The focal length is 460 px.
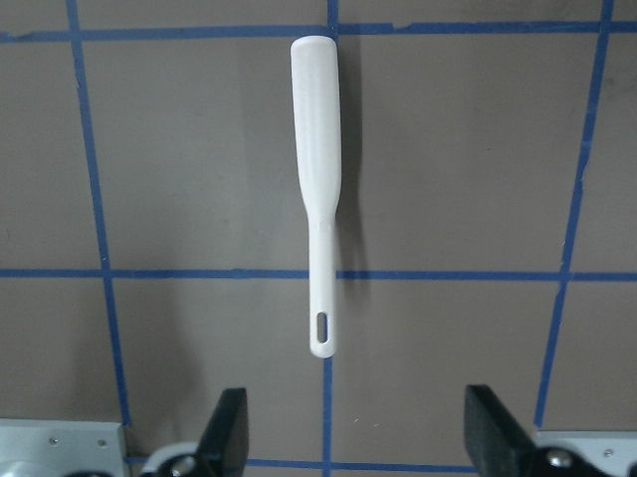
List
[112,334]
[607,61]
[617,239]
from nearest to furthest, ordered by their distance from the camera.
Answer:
[607,61] → [617,239] → [112,334]

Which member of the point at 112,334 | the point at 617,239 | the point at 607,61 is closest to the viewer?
the point at 607,61

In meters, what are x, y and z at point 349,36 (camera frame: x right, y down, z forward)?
(0.023, -0.182, 0.419)

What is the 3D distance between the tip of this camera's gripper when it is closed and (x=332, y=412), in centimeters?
40.3

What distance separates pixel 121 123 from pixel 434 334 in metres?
0.389

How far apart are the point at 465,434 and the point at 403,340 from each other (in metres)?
0.361

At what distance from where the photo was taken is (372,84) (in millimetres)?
430

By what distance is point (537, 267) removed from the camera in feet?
1.561

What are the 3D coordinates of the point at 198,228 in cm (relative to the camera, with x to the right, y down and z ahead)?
(-13.0, -0.8, 47.7)

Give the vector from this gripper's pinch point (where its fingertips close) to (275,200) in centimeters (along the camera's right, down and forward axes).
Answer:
(-6.1, -9.6, 30.5)

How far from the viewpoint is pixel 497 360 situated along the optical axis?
0.508 m

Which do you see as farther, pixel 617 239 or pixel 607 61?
pixel 617 239

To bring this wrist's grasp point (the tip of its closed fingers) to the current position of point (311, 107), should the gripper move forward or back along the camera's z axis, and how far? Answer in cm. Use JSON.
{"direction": "forward", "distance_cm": 22.5}

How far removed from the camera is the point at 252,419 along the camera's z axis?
54.1 cm

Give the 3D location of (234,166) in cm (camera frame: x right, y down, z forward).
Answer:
(-8.9, -6.9, 45.7)

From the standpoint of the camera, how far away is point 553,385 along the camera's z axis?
1.690 feet

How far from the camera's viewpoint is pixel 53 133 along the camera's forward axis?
45.5 centimetres

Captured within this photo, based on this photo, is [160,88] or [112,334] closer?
[160,88]

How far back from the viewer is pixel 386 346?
0.508 metres

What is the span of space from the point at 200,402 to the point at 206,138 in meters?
0.305

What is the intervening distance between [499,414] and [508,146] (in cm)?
36.4

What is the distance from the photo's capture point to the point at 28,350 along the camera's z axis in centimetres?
52.6

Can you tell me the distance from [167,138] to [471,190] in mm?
303

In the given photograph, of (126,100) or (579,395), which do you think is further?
(579,395)

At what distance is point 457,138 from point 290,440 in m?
0.393

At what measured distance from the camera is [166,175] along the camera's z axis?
462mm

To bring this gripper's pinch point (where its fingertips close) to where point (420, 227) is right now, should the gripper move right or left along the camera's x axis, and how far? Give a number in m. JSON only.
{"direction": "right", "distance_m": 0.087}
